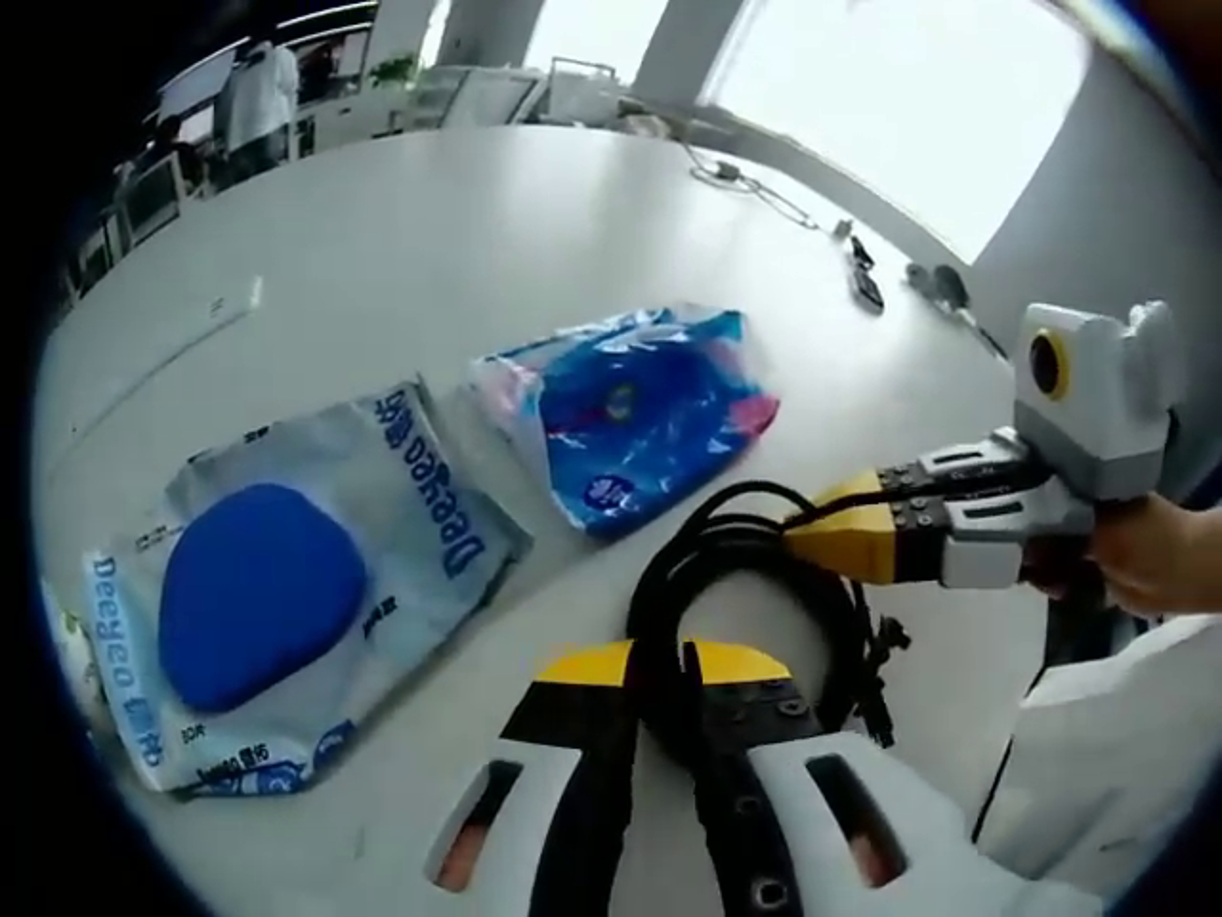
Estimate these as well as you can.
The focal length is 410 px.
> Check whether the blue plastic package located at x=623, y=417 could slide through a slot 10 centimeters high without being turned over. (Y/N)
Y
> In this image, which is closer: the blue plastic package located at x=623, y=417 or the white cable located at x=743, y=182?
blue plastic package
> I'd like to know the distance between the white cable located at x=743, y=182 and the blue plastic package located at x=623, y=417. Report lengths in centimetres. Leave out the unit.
83
